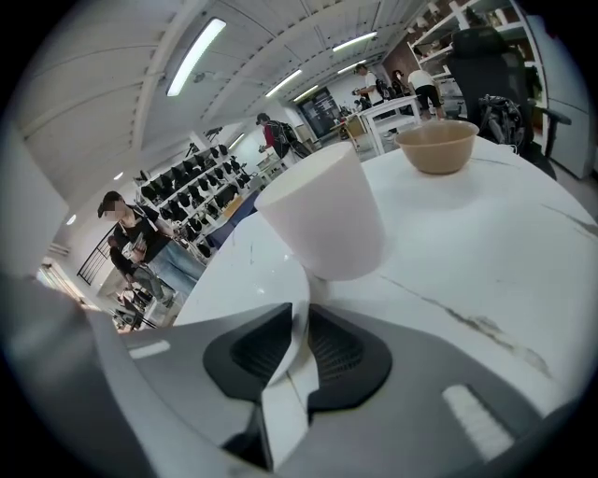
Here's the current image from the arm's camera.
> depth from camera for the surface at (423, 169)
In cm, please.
Approx. 14.1cm.
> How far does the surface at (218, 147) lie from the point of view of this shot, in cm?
Approx. 242.9cm.
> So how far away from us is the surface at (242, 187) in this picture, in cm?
Approx. 281.4cm.
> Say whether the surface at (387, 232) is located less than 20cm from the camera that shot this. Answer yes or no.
Yes.
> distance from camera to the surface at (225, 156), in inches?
Approx. 102.4in.
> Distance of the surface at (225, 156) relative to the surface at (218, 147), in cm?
Approx. 24.1cm.
